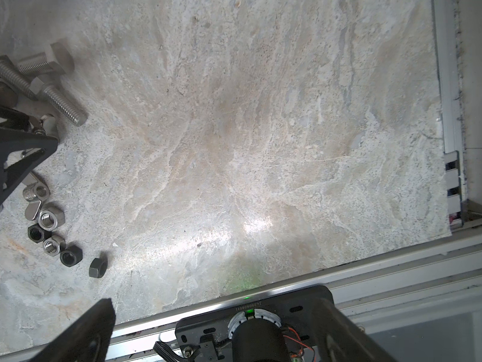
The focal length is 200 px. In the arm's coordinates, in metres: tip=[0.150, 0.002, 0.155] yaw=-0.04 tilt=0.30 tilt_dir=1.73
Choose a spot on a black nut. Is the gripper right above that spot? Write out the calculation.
Black nut: at (71, 255)
Where the gripper would land: (216, 218)
Gap right in the image ~ -0.175 m
Gap up in the image ~ -0.043 m
Image right, in the arm's axes = (cos(yaw), sin(yaw)) = (cos(-0.04), sin(-0.04)) = (0.999, -0.040)
Image up, in the arm's axes = (-sin(yaw), cos(yaw)) = (0.040, 0.999)
Move = gap right * image right + gap up * image up = -0.175 * (0.999, -0.040) + (-0.043) * (0.040, 0.999) = (-0.177, -0.036) m
Target = tip + move = (0.150, 0.002) + (-0.177, -0.036) = (-0.027, -0.034) m
Length of the move = sqrt((-0.177)**2 + (-0.036)**2) = 0.181 m
Lined up (within 0.02 m)? 0.181 >= 0.02, so no
